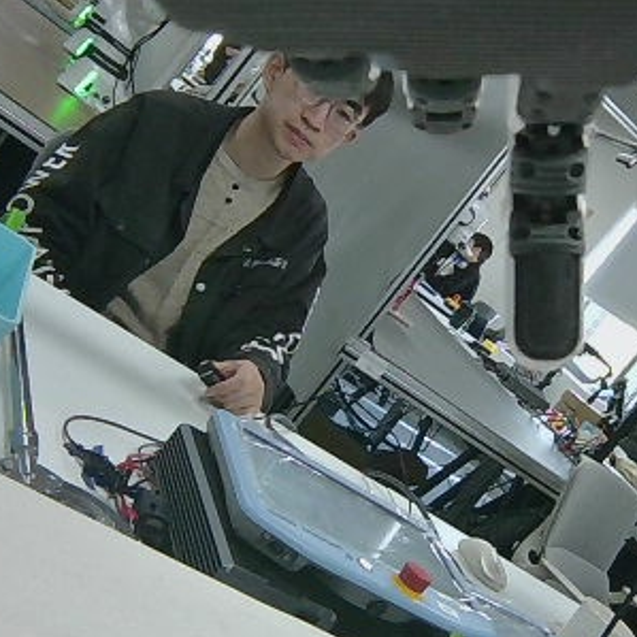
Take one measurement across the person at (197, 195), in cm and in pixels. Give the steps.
Real size ≈ 47.4 cm
Opposite edges: (56, 140), (325, 246)
Size in pixels = √((325 - 56)² + (246 - 140)²) = 289 px
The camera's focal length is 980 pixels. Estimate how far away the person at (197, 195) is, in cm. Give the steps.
Depth = focal length · real size / size in pixels = 980 · 47.4 / 289 = 160.7 cm
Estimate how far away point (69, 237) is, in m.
1.541
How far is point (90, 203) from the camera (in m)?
1.540
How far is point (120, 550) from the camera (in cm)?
62.5
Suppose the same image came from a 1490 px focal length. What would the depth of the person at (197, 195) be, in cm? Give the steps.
Depth = focal length · real size / size in pixels = 1490 · 47.4 / 289 = 244.4 cm
